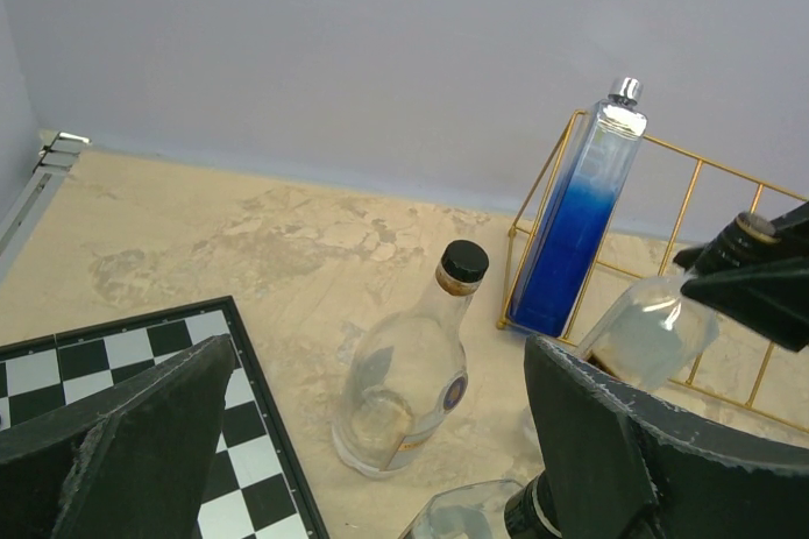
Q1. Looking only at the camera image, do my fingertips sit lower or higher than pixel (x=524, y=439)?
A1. higher

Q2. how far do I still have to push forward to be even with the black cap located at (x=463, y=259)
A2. 12.5 cm

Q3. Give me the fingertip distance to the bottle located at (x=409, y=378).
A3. 21.4 cm

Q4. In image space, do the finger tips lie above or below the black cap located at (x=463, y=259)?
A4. below

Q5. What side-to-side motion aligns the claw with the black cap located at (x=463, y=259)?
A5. right 4.4 cm

